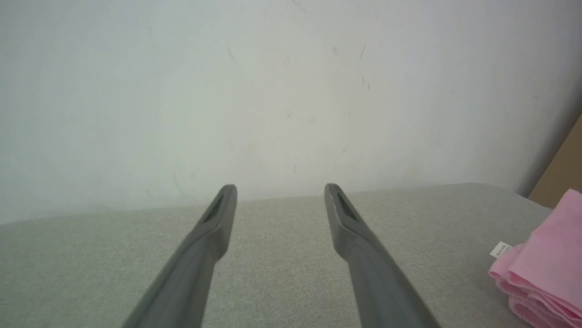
(1) Is the distance from the camera to the spot at <350, 182> smaller than the distance from the camera to the spot at <404, 191>?
A. Yes B. No
Solution: B
(2) What distance separates the spot at <62, 71> from the camera?
A. 343 mm B. 735 mm
Solution: A
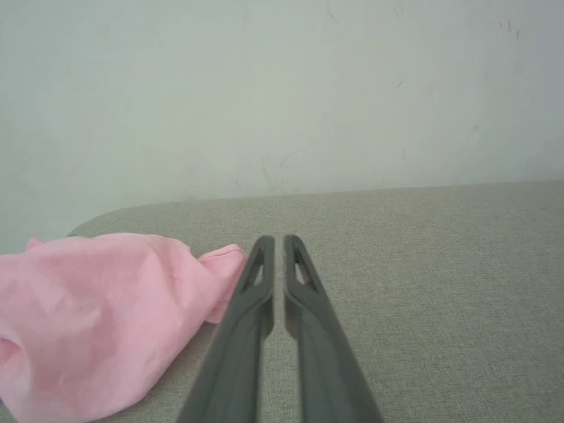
(3) Is the distance from the camera to the shorts at pixel <77, 321> smaller than the distance from the camera to the spot at <275, 149>?
A. Yes B. No
Solution: A
(4) What distance separates the spot at <111, 268> from the camera?
A. 101 mm B. 157 mm C. 383 mm D. 245 mm
Solution: D
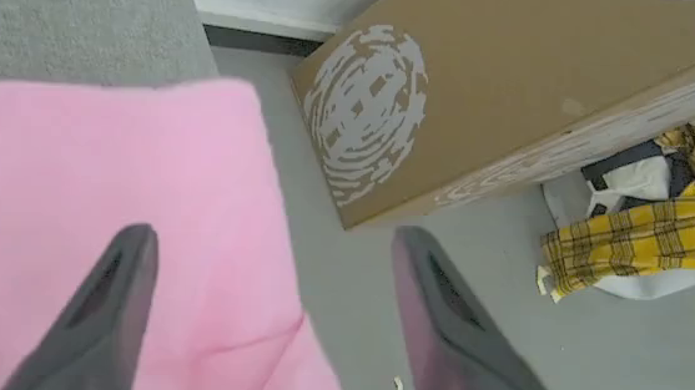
(5) Is the distance from the camera to the spot at <427, 277> smaller than the distance from the camera to the spot at <640, 238>?
A. Yes B. No
Solution: A
(6) What distance separates the spot at <154, 206> from the camera?
A. 636 mm B. 378 mm C. 1070 mm D. 224 mm
Solution: D
